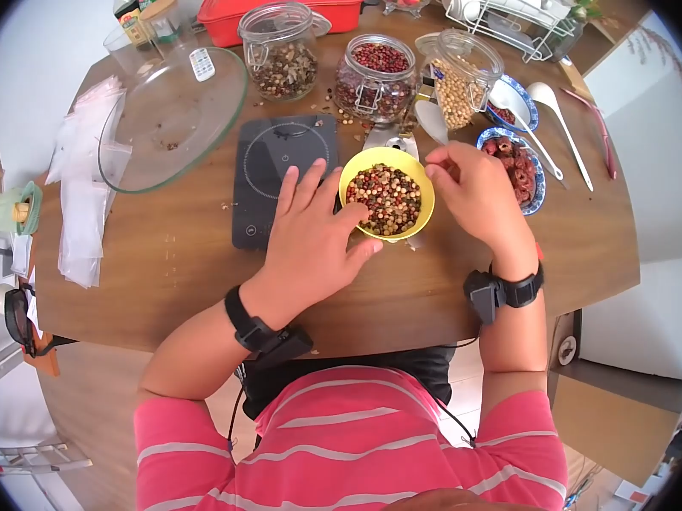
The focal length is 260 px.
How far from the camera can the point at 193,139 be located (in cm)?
34.3

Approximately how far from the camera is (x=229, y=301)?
24.9 centimetres

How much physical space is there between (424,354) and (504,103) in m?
0.474

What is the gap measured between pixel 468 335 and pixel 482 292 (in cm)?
18.0

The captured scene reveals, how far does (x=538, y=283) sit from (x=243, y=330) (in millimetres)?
315

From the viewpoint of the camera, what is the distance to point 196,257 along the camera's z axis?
327 mm

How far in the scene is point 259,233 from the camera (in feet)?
1.059

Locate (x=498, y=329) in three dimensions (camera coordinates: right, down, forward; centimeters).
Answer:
(20.0, 9.3, 27.8)

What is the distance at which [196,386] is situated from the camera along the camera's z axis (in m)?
0.237

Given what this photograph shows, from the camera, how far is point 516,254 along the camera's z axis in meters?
0.224

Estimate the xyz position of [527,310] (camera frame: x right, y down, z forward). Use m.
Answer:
(0.219, 0.064, 0.245)

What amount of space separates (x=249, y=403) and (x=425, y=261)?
445 mm

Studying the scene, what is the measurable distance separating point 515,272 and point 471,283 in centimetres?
5.1

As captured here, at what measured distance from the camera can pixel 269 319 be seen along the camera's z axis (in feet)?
0.795

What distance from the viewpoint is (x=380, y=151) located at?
1.097ft

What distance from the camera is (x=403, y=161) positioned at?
338 mm

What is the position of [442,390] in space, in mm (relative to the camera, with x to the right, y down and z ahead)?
(204, 267, 442)

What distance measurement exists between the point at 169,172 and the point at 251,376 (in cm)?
41.1
